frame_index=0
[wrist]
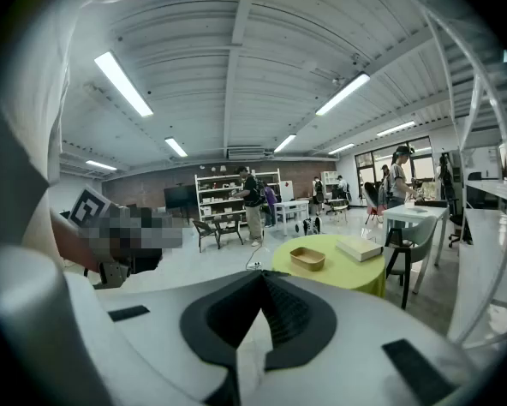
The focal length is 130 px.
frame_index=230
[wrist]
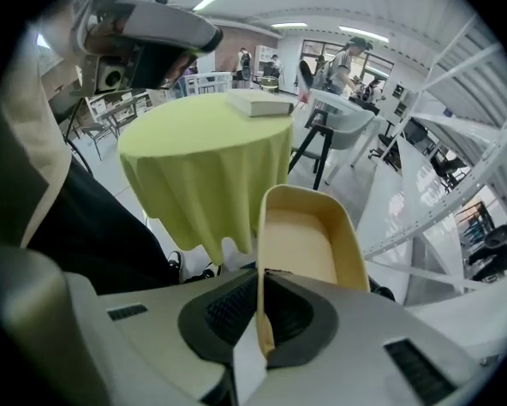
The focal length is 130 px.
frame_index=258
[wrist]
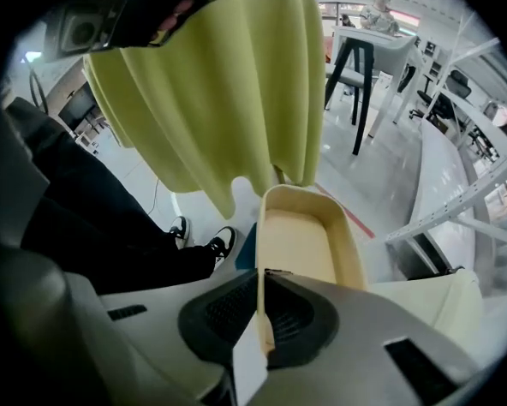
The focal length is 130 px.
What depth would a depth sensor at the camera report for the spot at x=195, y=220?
67cm
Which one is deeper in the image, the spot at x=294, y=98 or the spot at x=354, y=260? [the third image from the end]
The spot at x=294, y=98
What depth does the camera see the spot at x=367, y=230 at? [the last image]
44cm
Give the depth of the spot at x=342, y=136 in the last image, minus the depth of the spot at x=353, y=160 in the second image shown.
-72cm
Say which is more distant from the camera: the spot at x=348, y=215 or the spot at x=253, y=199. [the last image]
The spot at x=253, y=199
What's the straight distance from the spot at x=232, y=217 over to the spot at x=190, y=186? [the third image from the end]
260cm
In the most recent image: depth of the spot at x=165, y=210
75cm
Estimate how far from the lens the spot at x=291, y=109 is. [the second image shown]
36cm
